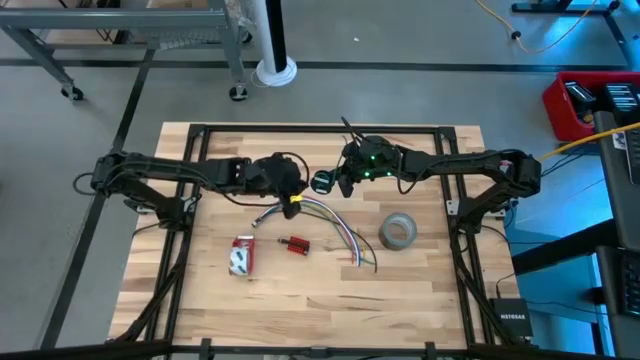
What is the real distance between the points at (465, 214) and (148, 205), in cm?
87.0
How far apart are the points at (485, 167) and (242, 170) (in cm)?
53.7
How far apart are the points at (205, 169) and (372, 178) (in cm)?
43.4
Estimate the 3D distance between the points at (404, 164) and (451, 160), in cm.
11.2
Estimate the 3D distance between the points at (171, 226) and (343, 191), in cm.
52.4
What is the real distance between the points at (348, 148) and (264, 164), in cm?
25.4
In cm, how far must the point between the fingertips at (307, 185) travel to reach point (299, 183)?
2.9
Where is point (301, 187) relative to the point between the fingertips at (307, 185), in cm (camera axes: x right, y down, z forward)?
-1.5, 0.5, -3.7
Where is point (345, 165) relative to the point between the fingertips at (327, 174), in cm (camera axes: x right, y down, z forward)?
5.1, -2.5, -3.3
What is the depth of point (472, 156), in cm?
72.1
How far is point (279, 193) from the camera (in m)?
0.82
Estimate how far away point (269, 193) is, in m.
0.80
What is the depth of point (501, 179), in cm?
69.3
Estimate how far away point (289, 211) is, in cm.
79.3
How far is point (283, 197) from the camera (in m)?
0.82
